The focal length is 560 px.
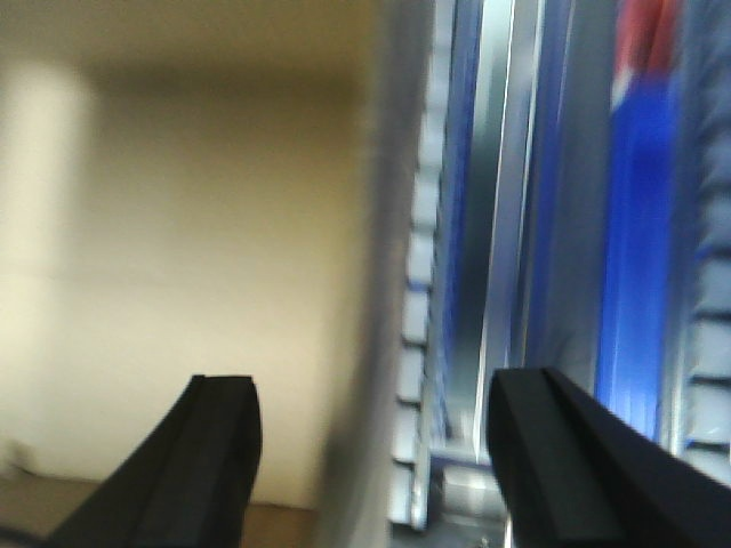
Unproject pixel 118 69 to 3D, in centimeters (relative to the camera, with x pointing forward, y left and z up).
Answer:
(35.3, 15.3, 11.6)

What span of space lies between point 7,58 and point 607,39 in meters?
0.385

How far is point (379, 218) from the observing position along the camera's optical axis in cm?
21.4

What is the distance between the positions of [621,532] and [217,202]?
306 millimetres

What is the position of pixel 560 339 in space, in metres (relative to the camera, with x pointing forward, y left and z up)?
(0.339, -0.117, -0.051)

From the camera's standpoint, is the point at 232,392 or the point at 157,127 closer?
the point at 232,392

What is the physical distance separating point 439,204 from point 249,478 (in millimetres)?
287

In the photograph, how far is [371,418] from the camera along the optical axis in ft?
0.848

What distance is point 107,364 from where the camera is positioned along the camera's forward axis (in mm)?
336

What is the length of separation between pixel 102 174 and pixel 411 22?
21.9 cm

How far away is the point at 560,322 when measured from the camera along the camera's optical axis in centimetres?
34.1

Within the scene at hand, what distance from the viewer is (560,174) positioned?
362 mm

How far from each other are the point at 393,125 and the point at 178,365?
20.1cm

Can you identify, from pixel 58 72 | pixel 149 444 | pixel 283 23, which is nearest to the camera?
pixel 149 444

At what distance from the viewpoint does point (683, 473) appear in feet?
0.250

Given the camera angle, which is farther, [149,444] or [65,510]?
[65,510]

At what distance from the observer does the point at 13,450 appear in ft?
1.089

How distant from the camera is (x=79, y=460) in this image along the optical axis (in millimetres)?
327

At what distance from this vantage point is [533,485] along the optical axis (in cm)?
8.6

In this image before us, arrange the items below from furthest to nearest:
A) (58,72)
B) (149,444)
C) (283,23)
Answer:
(58,72)
(283,23)
(149,444)

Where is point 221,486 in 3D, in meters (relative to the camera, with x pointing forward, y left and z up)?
(0.086, 0.022, -0.035)

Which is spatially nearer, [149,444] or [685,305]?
[149,444]

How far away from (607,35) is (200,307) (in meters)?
0.317
